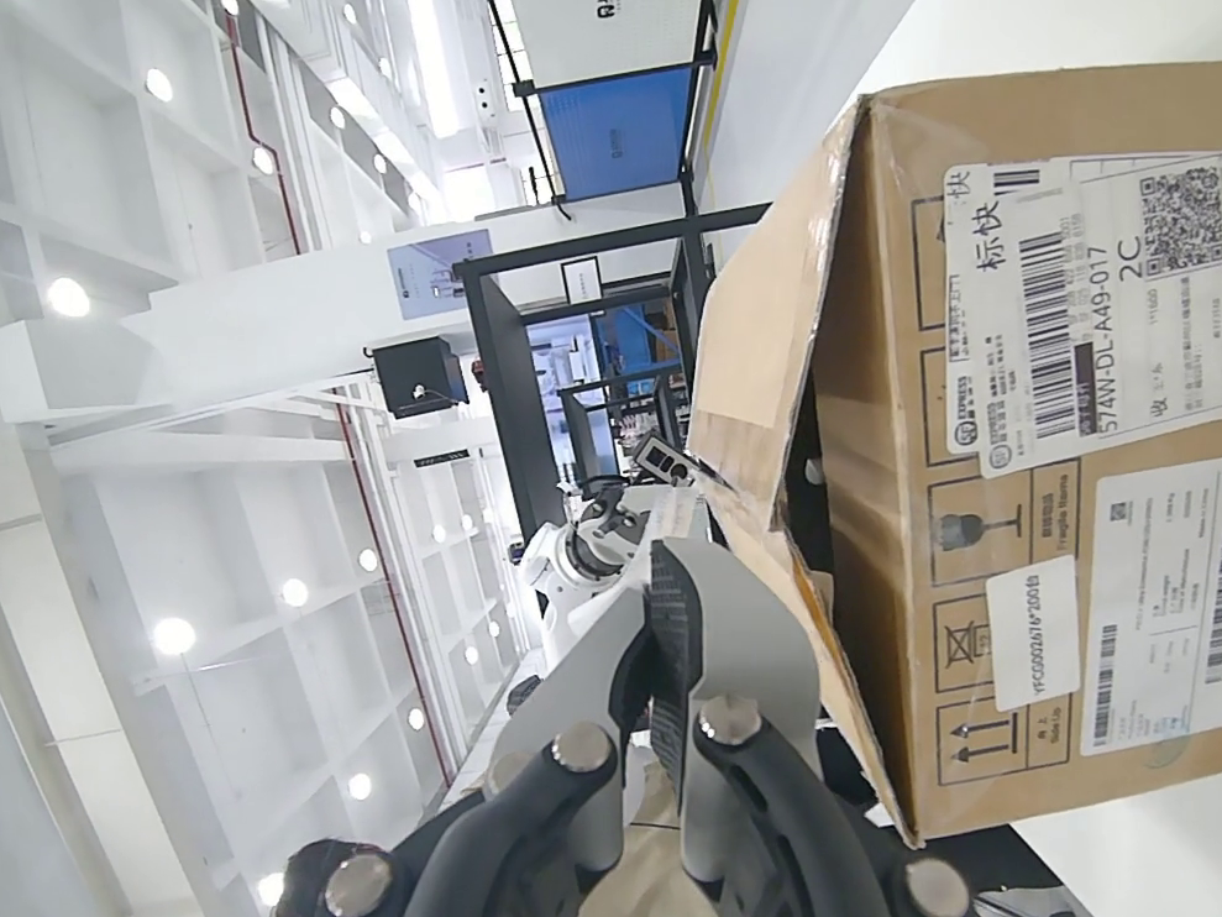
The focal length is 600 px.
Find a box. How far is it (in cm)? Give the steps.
Position in the image: (1138, 459)
Edges: (1029, 73), (1029, 818)
Size in pixels = 818 - 73 = 745 px
True size ≈ 23.9 cm
Depth = focal length · true size / size in pixels = 600 · 23.9 / 745 = 19.2 cm
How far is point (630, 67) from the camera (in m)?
2.649
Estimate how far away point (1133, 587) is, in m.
0.191
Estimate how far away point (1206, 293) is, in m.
0.165
